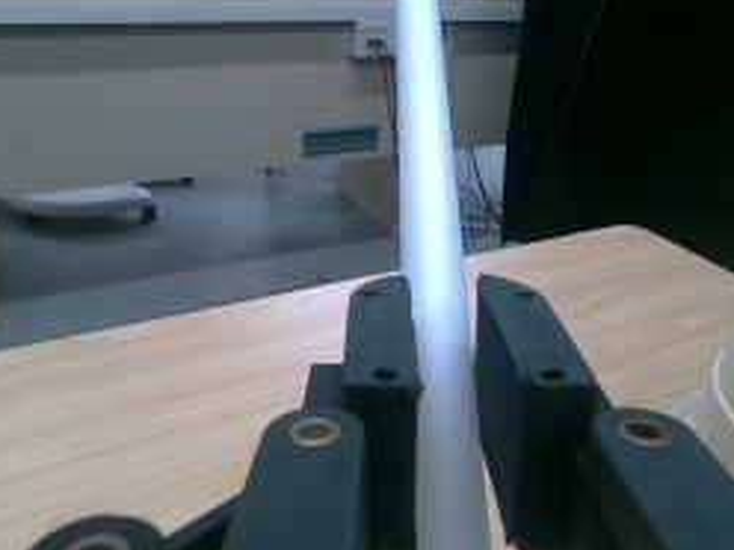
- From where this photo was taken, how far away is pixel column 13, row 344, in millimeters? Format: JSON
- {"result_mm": 1403}
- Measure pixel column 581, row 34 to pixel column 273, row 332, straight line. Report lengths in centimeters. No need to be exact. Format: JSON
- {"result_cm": 126}
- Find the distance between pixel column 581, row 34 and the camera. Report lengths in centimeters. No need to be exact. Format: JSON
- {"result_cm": 146}
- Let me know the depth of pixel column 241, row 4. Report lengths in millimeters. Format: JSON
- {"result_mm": 1353}
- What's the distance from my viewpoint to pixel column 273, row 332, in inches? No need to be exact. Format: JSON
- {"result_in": 20}
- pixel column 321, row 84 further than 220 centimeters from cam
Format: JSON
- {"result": false}
